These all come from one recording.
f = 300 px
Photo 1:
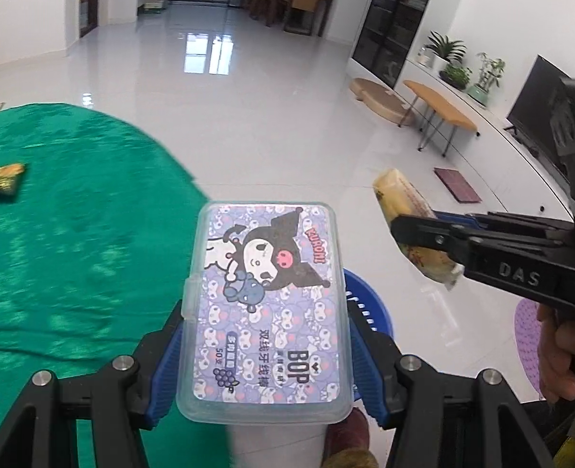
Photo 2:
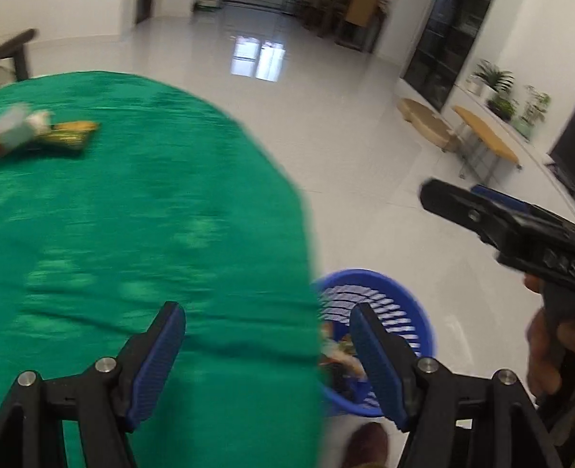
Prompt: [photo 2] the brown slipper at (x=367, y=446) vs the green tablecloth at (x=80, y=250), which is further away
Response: brown slipper

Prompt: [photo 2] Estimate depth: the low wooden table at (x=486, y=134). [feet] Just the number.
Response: 4.5

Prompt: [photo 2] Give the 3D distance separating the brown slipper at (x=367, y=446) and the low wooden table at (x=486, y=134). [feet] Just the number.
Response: 5.5

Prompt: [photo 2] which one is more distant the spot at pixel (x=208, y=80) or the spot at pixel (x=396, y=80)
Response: spot at pixel (x=396, y=80)

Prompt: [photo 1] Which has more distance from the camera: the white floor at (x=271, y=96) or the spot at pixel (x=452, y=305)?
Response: white floor at (x=271, y=96)

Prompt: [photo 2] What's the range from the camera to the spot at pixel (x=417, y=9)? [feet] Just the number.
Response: 8.9

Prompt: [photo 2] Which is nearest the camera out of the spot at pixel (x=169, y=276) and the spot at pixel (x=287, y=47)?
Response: spot at pixel (x=169, y=276)

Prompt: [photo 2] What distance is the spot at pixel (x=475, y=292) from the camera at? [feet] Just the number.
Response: 3.0

